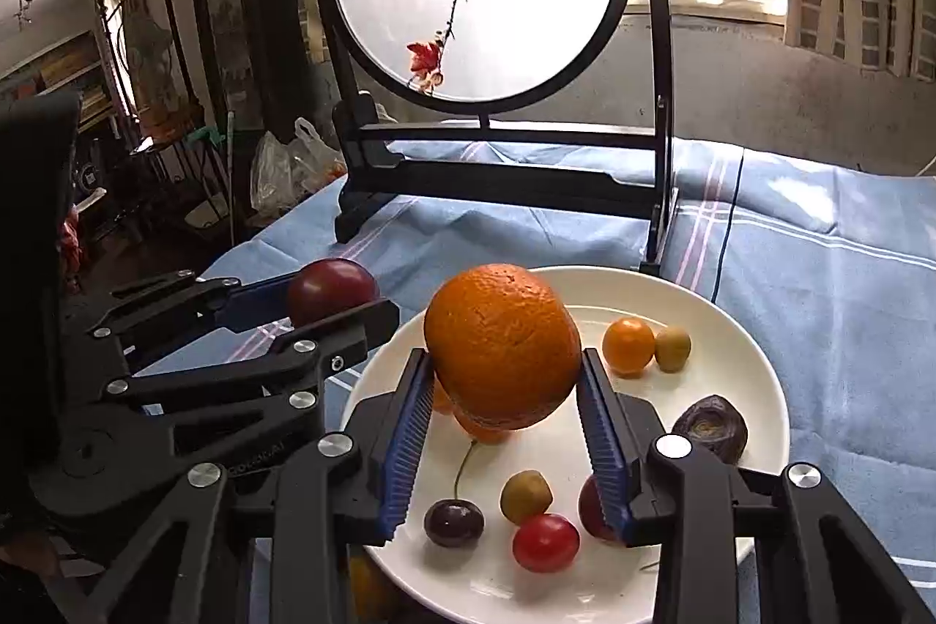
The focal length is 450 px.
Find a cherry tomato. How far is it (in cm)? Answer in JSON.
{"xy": [546, 543], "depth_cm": 17.0}
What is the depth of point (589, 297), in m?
0.33
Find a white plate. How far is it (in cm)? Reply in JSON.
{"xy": [603, 595], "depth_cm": 16.0}
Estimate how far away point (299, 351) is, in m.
0.12
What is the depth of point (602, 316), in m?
0.32
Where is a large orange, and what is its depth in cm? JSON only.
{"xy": [501, 335], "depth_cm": 10.3}
